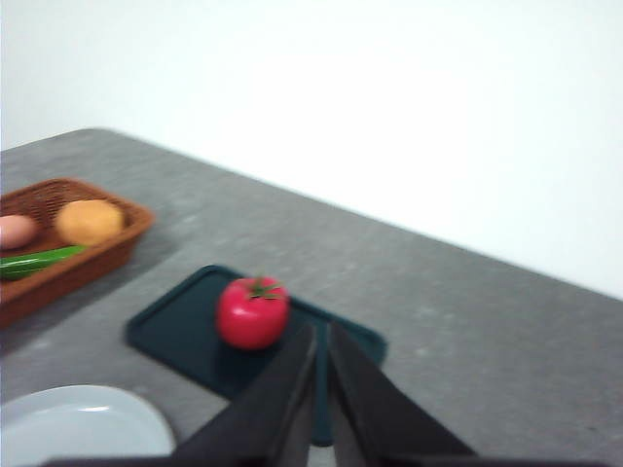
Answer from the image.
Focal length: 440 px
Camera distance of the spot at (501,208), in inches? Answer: That's 26.5 inches.
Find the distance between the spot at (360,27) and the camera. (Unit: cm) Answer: 64.9 centimetres, roughly.
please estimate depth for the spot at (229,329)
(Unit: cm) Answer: It's 45.2 centimetres away.
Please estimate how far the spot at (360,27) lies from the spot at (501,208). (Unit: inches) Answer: I get 13.6 inches.
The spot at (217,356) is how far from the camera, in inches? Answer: Depth: 18.4 inches.
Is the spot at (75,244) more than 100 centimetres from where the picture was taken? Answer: no
